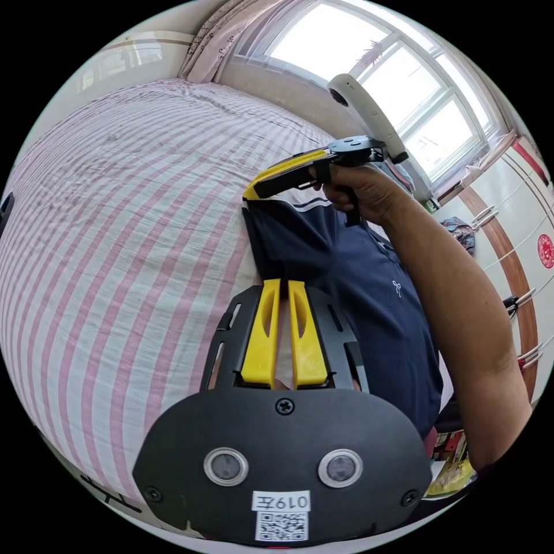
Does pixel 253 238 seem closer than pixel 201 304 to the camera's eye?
No

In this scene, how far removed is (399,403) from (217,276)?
0.537 metres

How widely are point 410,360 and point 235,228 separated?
61.6 centimetres

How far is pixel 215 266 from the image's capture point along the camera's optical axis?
0.822ft

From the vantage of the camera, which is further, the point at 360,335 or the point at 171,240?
the point at 360,335

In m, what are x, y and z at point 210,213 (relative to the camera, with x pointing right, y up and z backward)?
(-0.139, 0.130, -0.290)

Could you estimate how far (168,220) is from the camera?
23.7 centimetres

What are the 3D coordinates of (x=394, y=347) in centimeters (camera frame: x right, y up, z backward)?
(31.4, -18.8, -36.0)

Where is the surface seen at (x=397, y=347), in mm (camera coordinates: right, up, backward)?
(331, -194, -366)

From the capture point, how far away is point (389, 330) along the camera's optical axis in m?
0.374

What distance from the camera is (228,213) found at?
313 mm

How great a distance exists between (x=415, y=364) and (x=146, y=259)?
74.7 cm

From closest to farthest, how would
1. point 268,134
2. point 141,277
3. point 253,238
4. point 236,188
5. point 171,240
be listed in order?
point 141,277, point 171,240, point 253,238, point 236,188, point 268,134

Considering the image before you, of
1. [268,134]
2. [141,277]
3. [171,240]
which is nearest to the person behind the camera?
[141,277]

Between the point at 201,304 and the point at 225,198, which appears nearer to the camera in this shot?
the point at 201,304

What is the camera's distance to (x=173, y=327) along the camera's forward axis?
186 mm

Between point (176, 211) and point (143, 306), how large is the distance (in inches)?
7.14

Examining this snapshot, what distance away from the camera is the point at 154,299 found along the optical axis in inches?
7.34

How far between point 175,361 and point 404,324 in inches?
23.25

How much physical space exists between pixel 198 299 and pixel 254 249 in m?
0.133

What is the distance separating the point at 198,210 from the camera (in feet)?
0.911

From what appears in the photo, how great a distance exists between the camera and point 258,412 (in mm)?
44

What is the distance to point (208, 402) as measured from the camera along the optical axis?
0.046 meters
